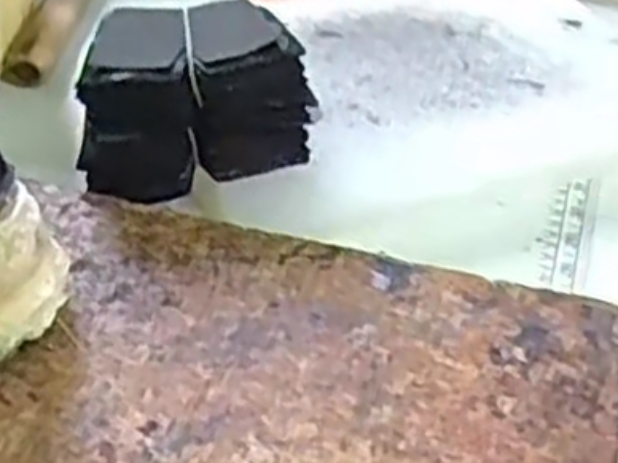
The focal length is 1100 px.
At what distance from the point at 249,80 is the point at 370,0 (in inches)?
7.92

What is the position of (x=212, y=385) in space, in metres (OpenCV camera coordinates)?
(-0.038, 0.061, 0.437)

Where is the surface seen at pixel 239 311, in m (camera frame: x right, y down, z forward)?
(-0.029, 0.034, 0.470)

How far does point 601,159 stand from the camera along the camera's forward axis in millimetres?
613

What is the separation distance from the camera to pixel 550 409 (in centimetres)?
43.8

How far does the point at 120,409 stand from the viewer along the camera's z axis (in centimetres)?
42.6

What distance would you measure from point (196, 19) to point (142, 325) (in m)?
0.162

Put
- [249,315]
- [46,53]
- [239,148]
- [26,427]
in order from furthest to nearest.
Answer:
[46,53] > [239,148] > [249,315] > [26,427]

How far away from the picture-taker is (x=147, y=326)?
0.459 meters

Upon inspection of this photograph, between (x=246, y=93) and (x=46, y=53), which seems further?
(x=46, y=53)

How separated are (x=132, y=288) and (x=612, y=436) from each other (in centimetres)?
20.9

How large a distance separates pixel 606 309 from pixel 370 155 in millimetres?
159

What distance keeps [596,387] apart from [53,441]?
0.217 metres

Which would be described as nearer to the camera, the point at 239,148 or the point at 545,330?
the point at 545,330

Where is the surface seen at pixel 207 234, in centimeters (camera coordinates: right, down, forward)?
(-4.6, 0.1, 50.4)

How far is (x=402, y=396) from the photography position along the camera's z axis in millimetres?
440

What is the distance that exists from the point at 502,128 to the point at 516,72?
0.048 m

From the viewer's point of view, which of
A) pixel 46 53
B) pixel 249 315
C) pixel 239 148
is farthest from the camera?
pixel 46 53

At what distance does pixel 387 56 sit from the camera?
0.637 meters

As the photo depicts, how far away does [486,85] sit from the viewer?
622 mm

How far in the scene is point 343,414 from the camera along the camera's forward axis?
0.431 metres

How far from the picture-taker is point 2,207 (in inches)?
16.57

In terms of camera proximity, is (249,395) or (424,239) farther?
(424,239)
